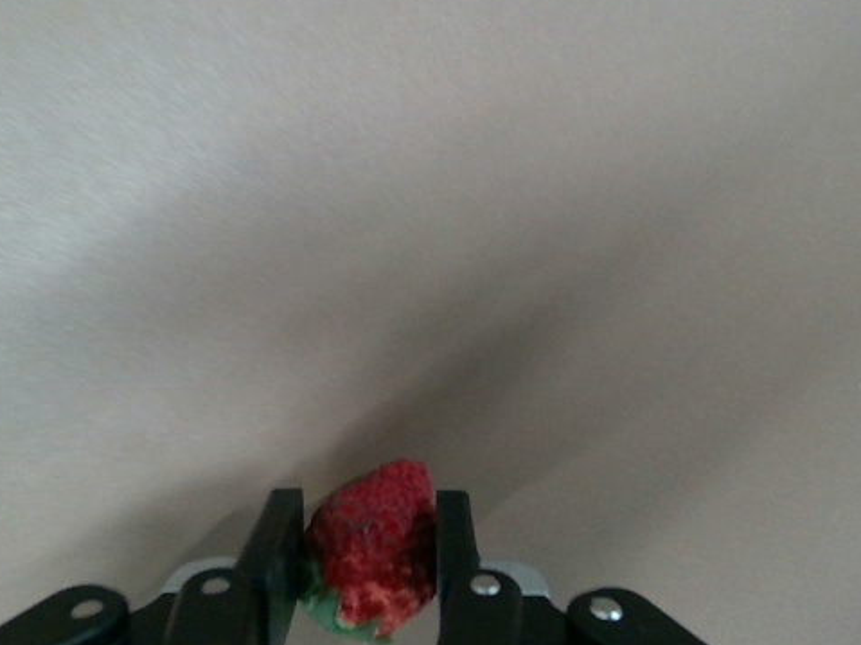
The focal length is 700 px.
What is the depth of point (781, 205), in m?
0.19
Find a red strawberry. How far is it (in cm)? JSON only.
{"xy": [371, 538], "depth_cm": 14.2}
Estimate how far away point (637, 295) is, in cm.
18.5
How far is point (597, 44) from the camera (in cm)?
17.9
